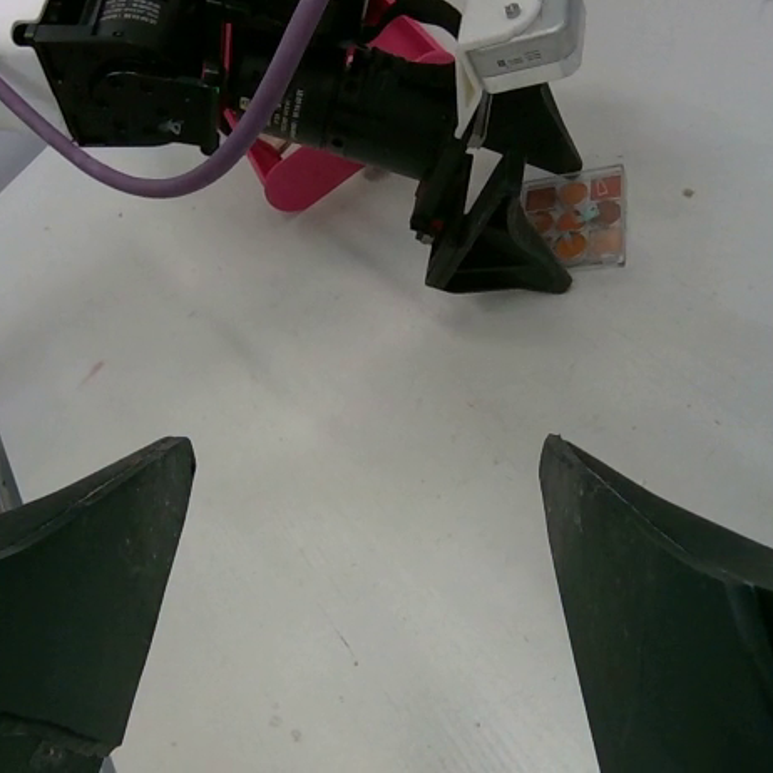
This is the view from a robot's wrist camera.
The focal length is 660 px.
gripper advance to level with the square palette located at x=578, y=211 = 26cm
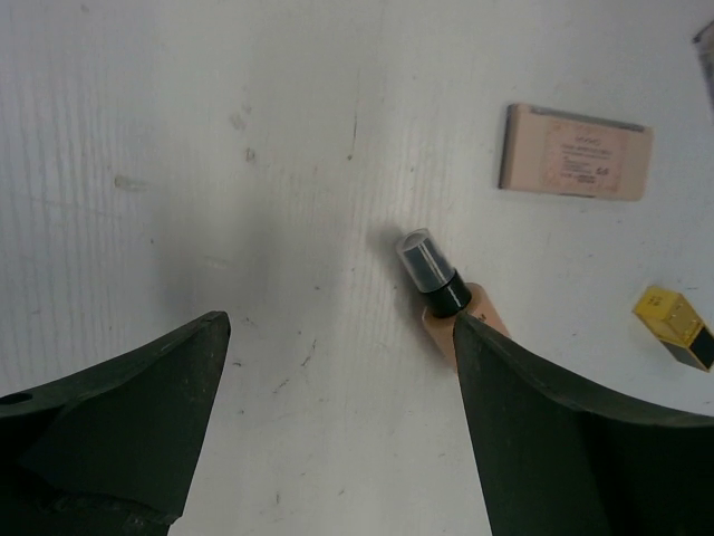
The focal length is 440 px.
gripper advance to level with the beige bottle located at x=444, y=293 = 5cm
